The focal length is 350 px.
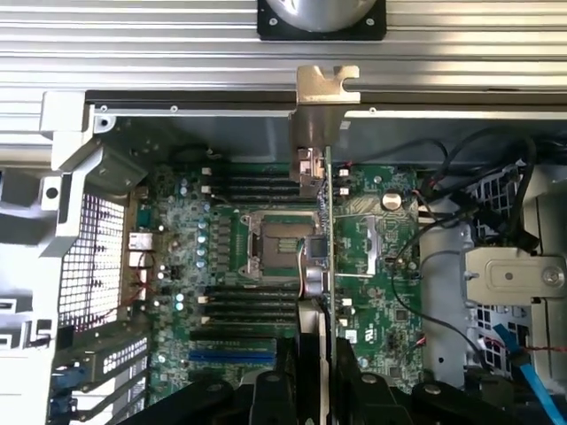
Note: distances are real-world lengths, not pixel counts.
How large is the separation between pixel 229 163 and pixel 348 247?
0.523ft

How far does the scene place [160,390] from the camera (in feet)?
1.184

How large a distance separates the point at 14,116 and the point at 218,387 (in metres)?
0.490

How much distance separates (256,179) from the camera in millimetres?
386

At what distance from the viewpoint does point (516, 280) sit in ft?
0.942

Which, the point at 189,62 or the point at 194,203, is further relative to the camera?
the point at 189,62

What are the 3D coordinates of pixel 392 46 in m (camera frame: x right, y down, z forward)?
(0.136, -0.210, 0.427)

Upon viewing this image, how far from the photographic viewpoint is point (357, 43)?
42.9 cm

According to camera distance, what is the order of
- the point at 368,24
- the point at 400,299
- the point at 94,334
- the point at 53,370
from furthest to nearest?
the point at 368,24, the point at 400,299, the point at 94,334, the point at 53,370

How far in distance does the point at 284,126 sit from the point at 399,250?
0.643 feet

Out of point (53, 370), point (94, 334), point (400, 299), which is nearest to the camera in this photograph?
point (53, 370)

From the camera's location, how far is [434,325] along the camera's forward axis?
1.226 feet

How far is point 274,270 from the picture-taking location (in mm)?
373

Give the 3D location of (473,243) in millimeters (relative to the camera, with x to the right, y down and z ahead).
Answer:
(208, 30, 378)

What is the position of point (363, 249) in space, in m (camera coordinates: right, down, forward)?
(0.087, 0.035, 0.376)

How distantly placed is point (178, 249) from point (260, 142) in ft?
0.504

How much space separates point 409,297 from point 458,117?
201 millimetres

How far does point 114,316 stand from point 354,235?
0.834 ft

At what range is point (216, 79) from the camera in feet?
1.398

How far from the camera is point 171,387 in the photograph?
0.361 m

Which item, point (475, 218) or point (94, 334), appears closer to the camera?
point (94, 334)

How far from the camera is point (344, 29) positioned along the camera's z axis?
0.426 m

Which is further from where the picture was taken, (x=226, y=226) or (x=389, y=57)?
(x=389, y=57)
